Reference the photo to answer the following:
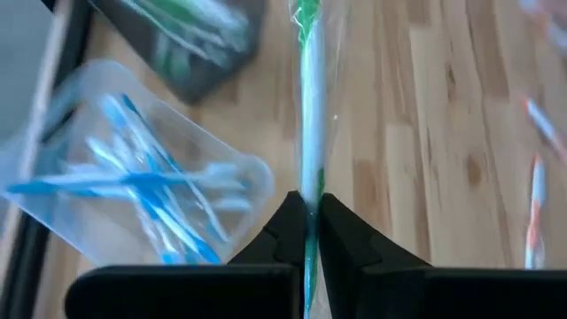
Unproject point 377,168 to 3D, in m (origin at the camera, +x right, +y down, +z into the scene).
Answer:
(0.109, 0.008, 0.339)

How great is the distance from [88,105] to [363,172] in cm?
29.4

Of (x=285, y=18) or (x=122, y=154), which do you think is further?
(x=285, y=18)

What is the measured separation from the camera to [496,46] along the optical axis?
39.6 centimetres

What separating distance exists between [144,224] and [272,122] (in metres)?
0.178

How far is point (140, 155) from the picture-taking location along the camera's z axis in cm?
27.6

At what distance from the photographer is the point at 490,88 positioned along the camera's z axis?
37.9cm

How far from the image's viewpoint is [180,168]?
294 millimetres

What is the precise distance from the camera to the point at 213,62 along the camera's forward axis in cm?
33.0

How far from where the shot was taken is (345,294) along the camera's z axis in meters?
0.068

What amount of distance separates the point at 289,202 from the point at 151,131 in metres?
0.243

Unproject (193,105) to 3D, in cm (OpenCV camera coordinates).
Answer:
(-10.8, -6.7, 33.6)

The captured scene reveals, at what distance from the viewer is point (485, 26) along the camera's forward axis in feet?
1.323

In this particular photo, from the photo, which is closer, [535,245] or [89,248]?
[89,248]

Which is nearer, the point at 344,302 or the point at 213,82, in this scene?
the point at 344,302

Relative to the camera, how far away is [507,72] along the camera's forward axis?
388mm

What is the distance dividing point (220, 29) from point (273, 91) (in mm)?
90

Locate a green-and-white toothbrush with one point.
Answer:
[307,105]
